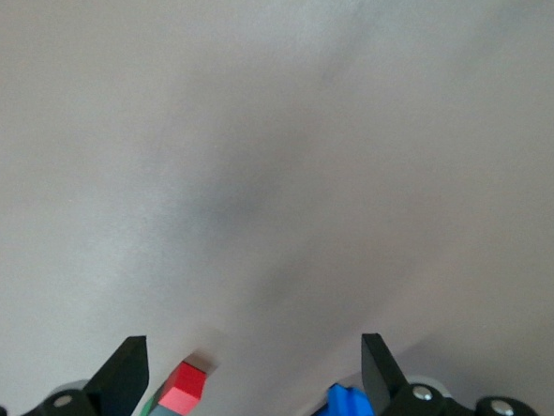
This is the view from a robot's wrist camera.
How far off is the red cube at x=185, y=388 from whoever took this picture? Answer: 402 mm
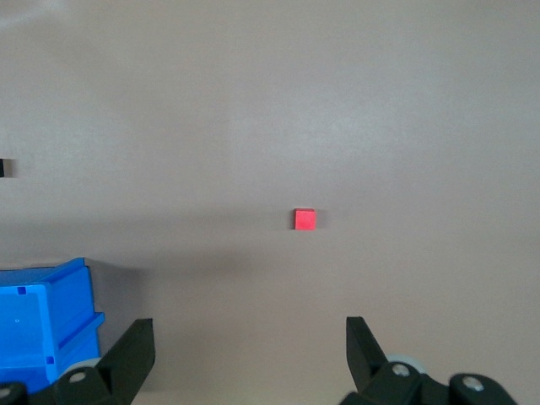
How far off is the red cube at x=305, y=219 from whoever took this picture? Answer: 596 mm
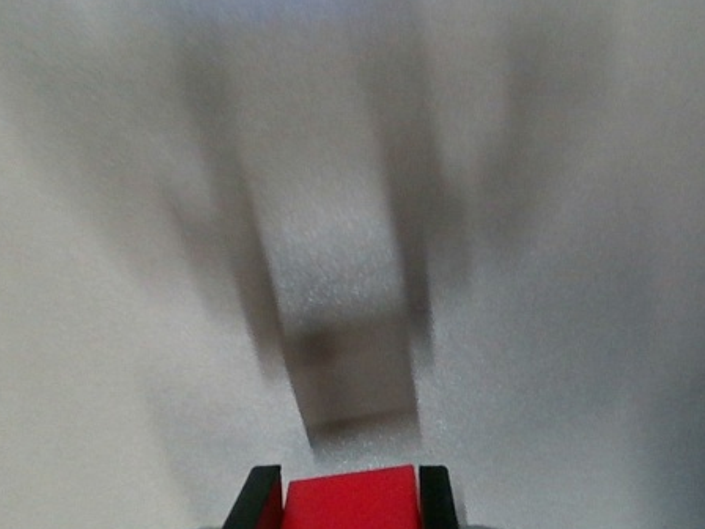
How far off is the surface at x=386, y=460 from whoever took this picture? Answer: 199 mm
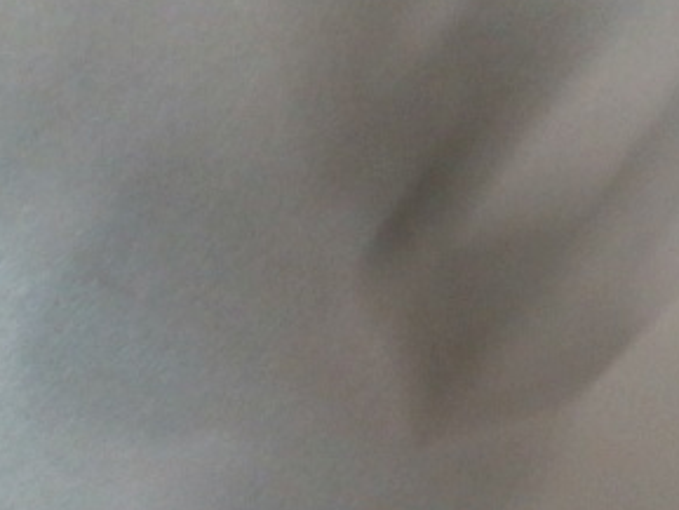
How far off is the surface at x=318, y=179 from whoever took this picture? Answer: 182 mm
